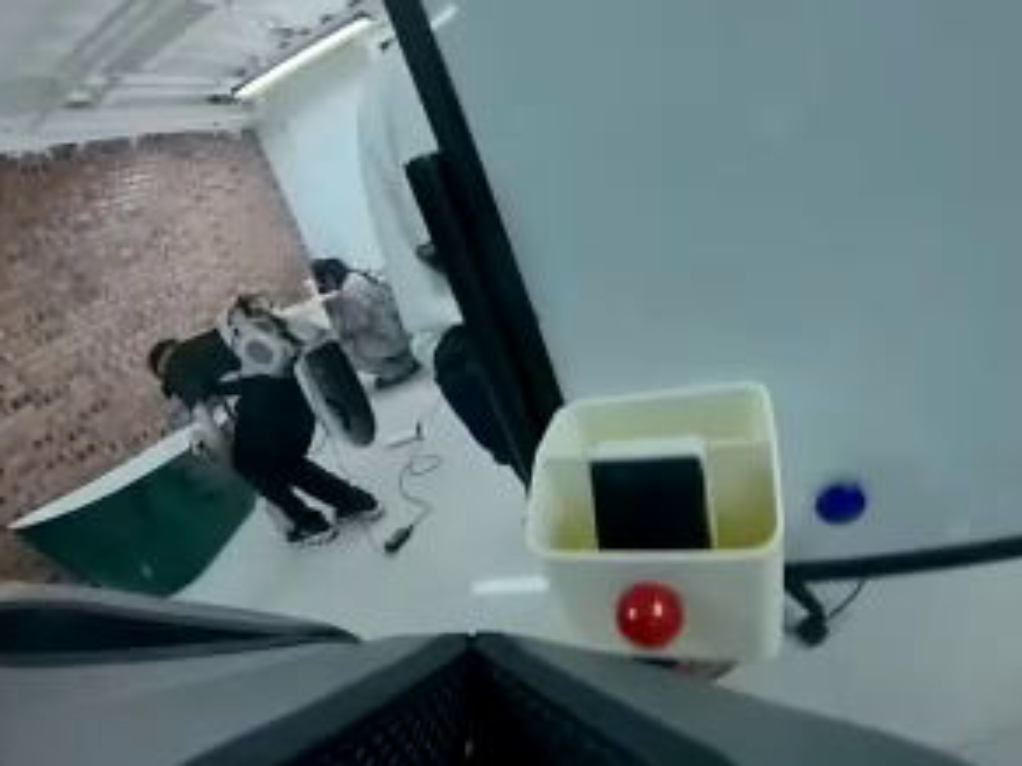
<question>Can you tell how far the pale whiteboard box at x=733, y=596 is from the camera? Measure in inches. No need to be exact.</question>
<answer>Approx. 8 in.</answer>
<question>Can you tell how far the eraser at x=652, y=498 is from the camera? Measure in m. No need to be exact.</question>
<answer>Approx. 0.23 m.</answer>
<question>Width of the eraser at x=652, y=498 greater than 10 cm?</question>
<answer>Nope.</answer>
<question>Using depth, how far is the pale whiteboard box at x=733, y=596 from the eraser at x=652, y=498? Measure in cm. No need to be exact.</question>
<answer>Approx. 6 cm.</answer>
